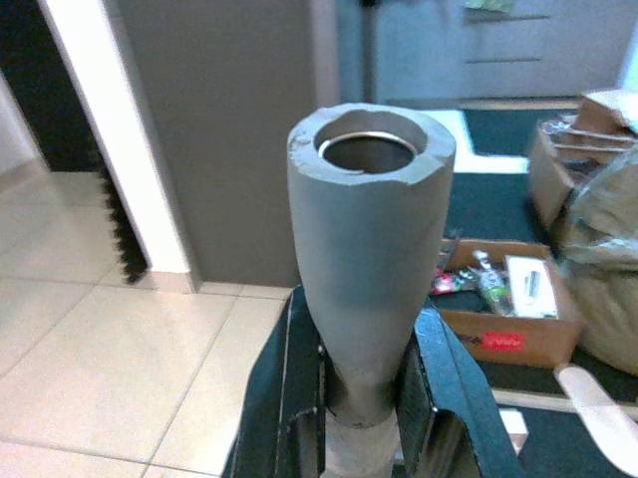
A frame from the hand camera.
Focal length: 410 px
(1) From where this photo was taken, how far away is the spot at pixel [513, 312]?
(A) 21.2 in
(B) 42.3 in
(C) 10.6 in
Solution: (B)
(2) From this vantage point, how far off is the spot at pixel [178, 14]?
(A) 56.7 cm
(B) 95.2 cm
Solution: (B)
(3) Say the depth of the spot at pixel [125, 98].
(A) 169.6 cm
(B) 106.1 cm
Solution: (B)
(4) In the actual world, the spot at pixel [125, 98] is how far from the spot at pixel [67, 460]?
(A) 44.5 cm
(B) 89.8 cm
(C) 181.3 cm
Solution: (B)
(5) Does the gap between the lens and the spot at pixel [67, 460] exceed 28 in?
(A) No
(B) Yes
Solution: (B)
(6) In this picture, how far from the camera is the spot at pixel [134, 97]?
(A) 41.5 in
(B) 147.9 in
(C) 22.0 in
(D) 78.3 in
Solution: (A)
